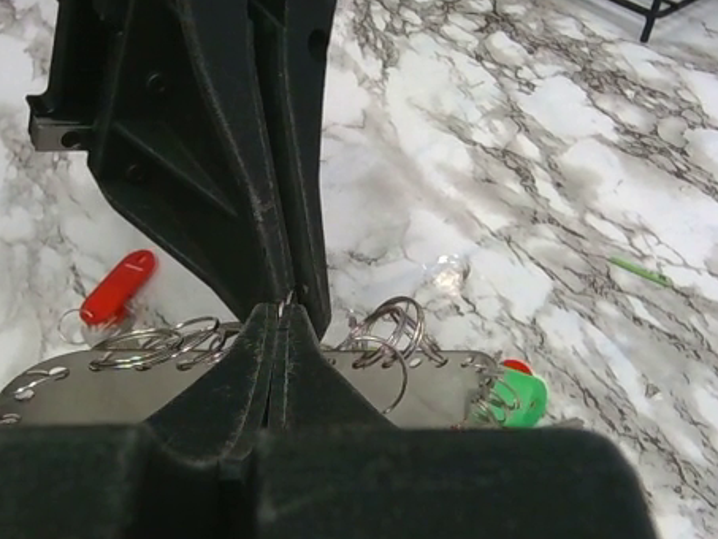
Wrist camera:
[request] Based on this photo, what's the distance between the spot at pixel <24, 359> and the spot at pixel <38, 18>?
(A) 9.0 cm
(B) 17.4 cm
(C) 33.6 cm
[reply] (C)
[request] What's the depth to the spot at pixel <24, 359>?
(A) 44.7 cm
(B) 28.7 cm
(C) 18.5 cm
[reply] (B)
[request] How far does the spot at pixel <431, 76> lie from the point of view of this shot?
(A) 40.0 cm
(B) 7.4 cm
(C) 22.8 cm
(D) 13.0 cm
[reply] (A)
[request] Compute the depth of the spot at pixel <595, 332> in camera coordinates.
(A) 28.2 cm
(B) 15.9 cm
[reply] (A)
[request] Tell me which of the spot at pixel <417, 179> and the spot at pixel <38, 18> sits nearer to the lens.
(A) the spot at pixel <38, 18>
(B) the spot at pixel <417, 179>
[reply] (B)
